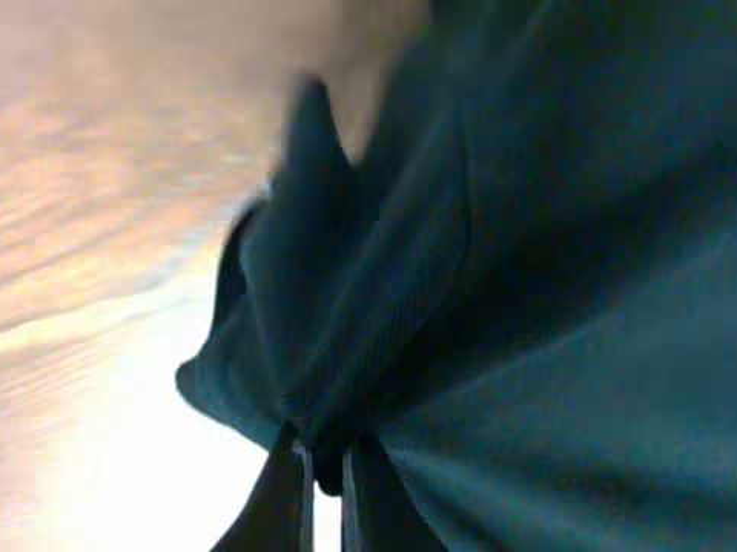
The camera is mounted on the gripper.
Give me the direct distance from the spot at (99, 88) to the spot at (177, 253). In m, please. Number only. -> 0.097
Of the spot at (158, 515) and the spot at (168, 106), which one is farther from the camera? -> spot at (158, 515)
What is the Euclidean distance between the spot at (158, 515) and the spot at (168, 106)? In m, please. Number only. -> 0.254
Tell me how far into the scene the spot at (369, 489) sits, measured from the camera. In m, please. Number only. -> 0.069
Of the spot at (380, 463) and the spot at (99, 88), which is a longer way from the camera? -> spot at (99, 88)
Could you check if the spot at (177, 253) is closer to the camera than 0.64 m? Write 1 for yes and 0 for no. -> 1
